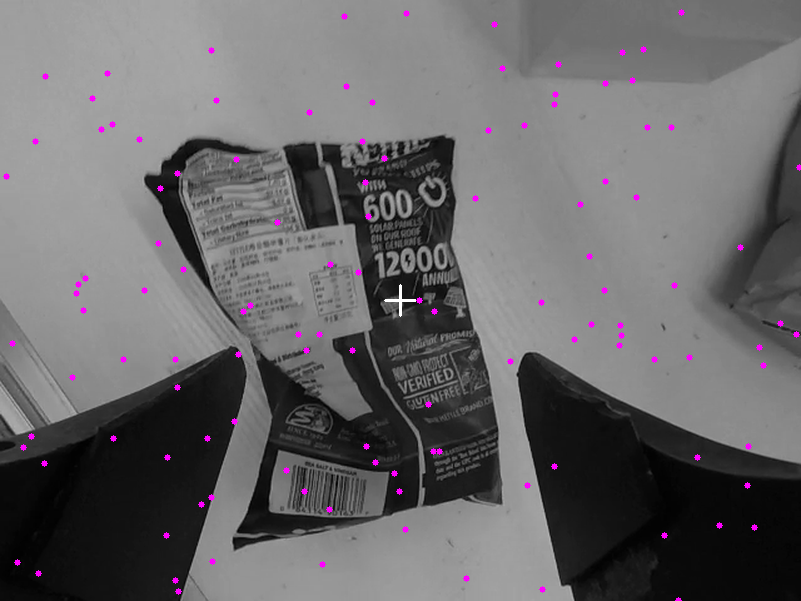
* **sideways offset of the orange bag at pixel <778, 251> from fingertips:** right by 201 millimetres
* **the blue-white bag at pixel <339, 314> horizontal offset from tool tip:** left by 22 millimetres
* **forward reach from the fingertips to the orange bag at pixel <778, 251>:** 100 millimetres
